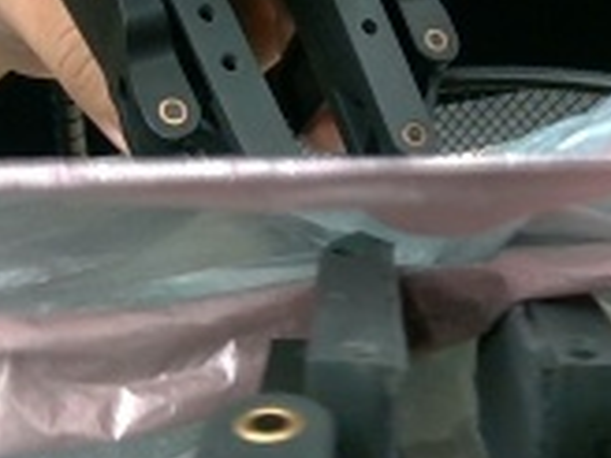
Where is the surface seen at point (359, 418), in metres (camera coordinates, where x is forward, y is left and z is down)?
(0.075, -0.005, 0.018)

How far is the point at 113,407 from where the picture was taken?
0.412 feet

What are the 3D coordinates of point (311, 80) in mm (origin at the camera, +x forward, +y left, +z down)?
(184, -2, -34)

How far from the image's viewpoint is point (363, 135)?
0.562ft

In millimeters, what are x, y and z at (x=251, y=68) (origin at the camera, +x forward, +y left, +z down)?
(147, 9, -29)

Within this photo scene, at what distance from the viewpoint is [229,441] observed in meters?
0.07

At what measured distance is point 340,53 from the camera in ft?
0.55

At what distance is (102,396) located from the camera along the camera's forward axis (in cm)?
12.6

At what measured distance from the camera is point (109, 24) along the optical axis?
14.8cm

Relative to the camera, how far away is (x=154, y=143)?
0.481 ft

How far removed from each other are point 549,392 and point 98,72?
0.418ft

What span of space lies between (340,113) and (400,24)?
0.02 m

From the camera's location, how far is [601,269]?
91mm

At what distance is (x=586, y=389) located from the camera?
2.98 inches
